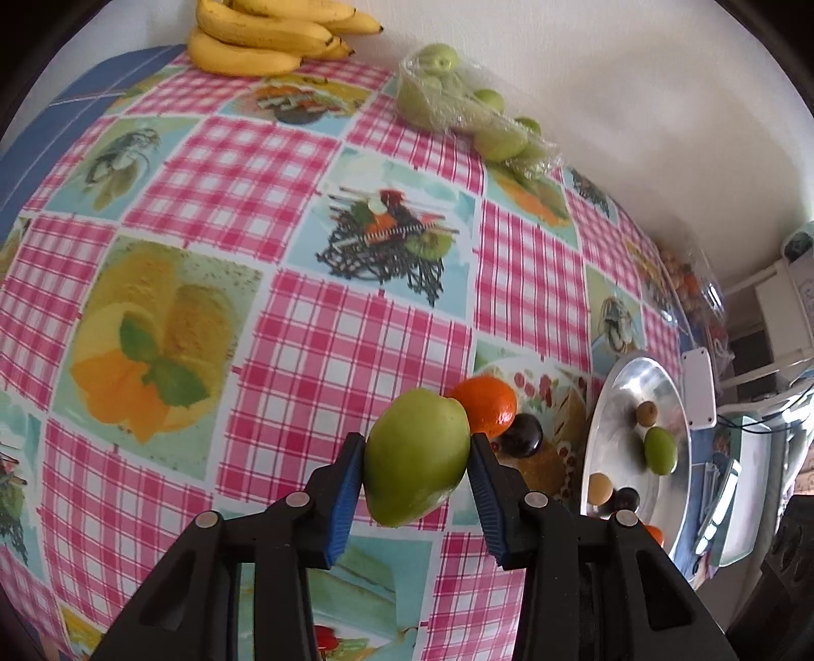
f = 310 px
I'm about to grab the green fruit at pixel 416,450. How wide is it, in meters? 0.037m
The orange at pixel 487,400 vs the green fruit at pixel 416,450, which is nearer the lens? the green fruit
